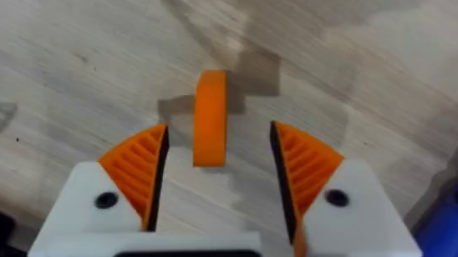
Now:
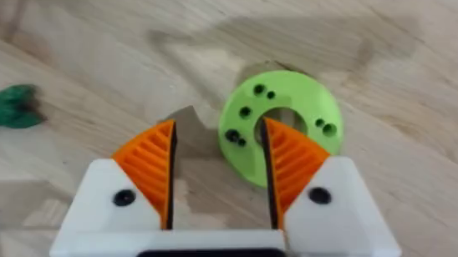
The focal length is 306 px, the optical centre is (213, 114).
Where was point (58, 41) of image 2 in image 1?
out of view
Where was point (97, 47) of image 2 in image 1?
out of view
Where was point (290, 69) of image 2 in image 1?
out of view
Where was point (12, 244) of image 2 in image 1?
out of view
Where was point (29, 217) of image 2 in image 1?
out of view
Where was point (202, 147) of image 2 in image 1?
out of view
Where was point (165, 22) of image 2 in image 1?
out of view
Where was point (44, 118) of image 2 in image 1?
out of view
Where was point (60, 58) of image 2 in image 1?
out of view
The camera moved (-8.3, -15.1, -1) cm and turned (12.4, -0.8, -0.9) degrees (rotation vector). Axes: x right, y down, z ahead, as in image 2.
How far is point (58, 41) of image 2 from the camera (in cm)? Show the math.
Match in image 1: out of view, so can't triangulate
Depth by eye ≈ 24.2 cm
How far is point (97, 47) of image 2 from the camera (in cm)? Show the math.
Match in image 1: out of view, so can't triangulate
Depth by eye ≈ 24.0 cm
